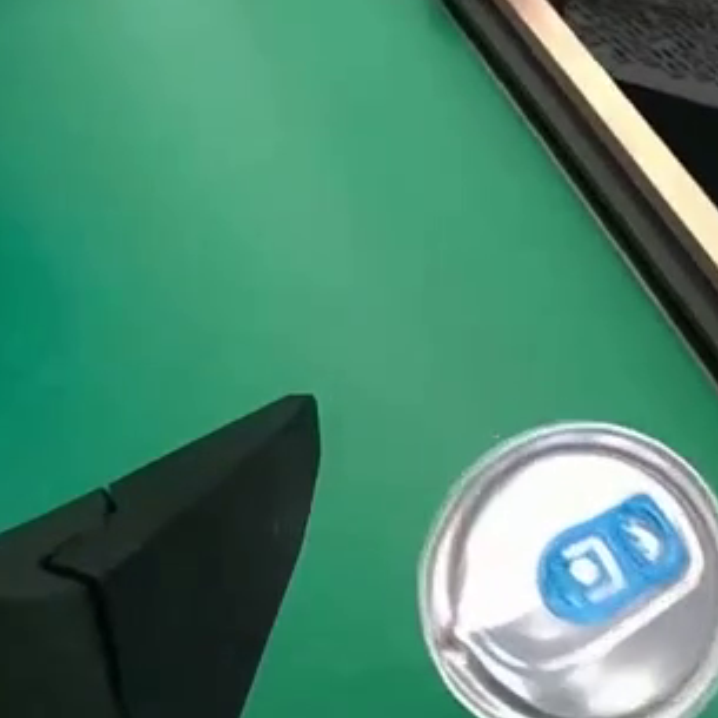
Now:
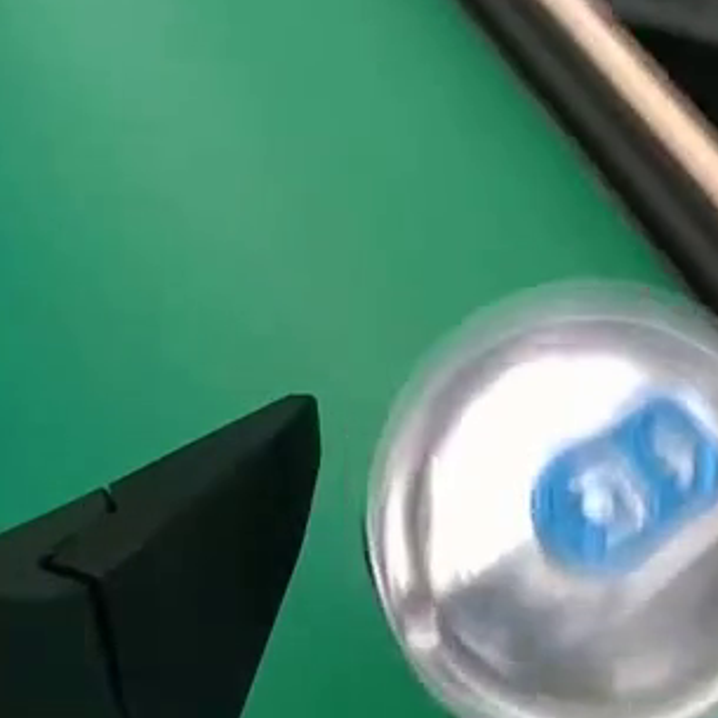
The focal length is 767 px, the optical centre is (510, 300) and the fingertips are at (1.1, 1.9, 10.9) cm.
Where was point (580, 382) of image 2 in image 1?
[578, 477]
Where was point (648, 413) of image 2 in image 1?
[628, 505]
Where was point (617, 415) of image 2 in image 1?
[605, 505]
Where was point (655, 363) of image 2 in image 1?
[638, 468]
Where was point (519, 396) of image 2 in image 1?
[535, 487]
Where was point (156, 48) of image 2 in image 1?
[263, 142]
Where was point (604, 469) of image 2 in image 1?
[592, 545]
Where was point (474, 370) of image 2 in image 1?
[505, 463]
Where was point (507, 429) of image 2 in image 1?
[524, 511]
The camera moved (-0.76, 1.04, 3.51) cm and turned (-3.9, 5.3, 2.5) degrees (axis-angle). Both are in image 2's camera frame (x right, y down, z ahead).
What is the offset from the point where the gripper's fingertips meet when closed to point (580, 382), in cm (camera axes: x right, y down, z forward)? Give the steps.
Match in image 1: (578, 477)
Lens distortion: small
Without the rotation = (578, 477) rotated by (3.9, -5.3, -2.5) degrees = (513, 421)
Shift in x = 513 − 580 = -67 px
Pixels from centre = 513 − 510 = 3 px
Depth = (focal length × move right − pixels from centre × move ahead) ÷ shift = (767 × (-0.76) − 3 × 3.51) ÷ (-67) = (-582.92 − 10.53) ÷ (-67) = -593.45 ÷ (-67) = 8.9 cm
Right of the camera = (x − centre x) × depth ÷ focal length = (580 − 510) × 8.9 ÷ 767 = 0.8 cm
Down from the camera = (y − centre y) × depth ÷ focal length = (382 − 300) × 8.9 ÷ 767 = 1.0 cm
Offset = (right, down, depth) − fingertips = (0.8, 1.0, 8.9) − (1.1, 1.9, 10.9) = (-0.3, -0.9, -2.0) cm
Would the fingertips close on that exact spot? maybe
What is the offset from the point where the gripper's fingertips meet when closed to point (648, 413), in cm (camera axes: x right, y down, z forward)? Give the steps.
Match in image 1: (628, 505)
Lens distortion: small
Without the rotation = (628, 505) rotated by (3.9, -5.3, -2.5) degrees = (562, 445)
Shift in x = 562 − 648 = -86 px
Pixels from centre = 562 − 510 = 52 px
Depth = (focal length × move right − pixels from centre × move ahead) ÷ shift = (767 × (-0.76) − 52 × 3.51) ÷ (-86) = (-582.92 − 182.52) ÷ (-86) = -765.44 ÷ (-86) = 8.9 cm
Right of the camera = (x − centre x) × depth ÷ focal length = (648 − 510) × 8.9 ÷ 767 = 1.6 cm
Down from the camera = (y − centre y) × depth ÷ focal length = (413 − 300) × 8.9 ÷ 767 = 1.3 cm
Offset = (right, down, depth) − fingertips = (1.6, 1.3, 8.9) − (1.1, 1.9, 10.9) = (0.5, -0.6, -2.0) cm
Would the fingertips close on that exact spot? maybe
